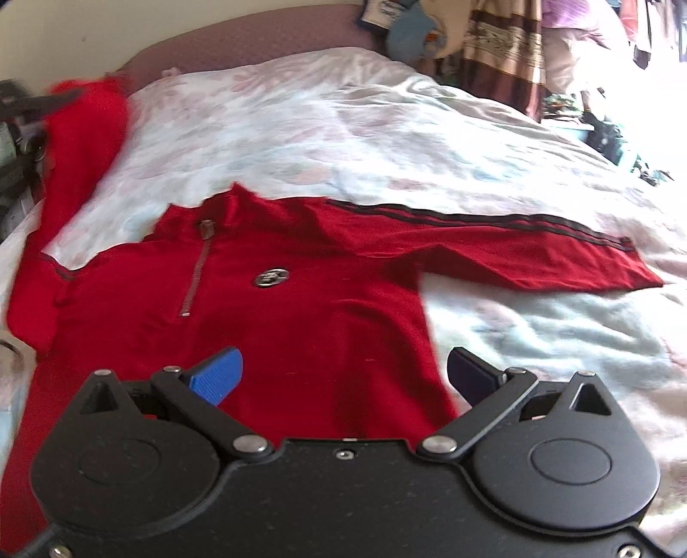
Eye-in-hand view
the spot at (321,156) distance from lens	55.4 cm.
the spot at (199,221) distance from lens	42.6 cm.
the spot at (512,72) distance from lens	113.1 cm.
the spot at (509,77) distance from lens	115.9 cm.
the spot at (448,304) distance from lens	27.6 cm.
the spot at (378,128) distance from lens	69.2 cm.
